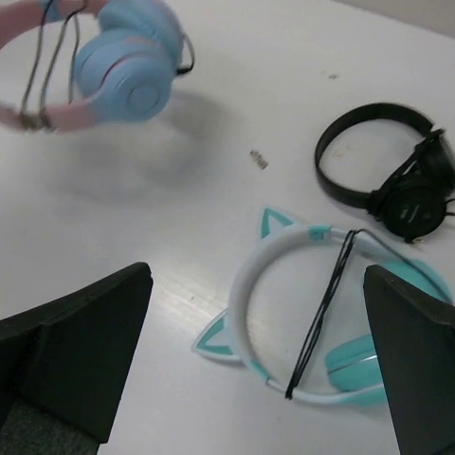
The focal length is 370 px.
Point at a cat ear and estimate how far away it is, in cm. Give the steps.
Pixel: (211, 343)
Opposite edges: (192, 347), (230, 336)
Size in the image = √((230 - 192)² + (347 - 336)²) = 40 px
Actual size ≈ 3.7 cm
Distance from the camera = focal length · actual size / size in the image = 370 · 3.7 / 40 = 34.2 cm
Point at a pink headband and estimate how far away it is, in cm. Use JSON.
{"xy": [11, 19], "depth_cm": 37.8}
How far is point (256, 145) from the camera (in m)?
0.47
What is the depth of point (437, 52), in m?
0.53
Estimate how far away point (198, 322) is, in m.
0.39
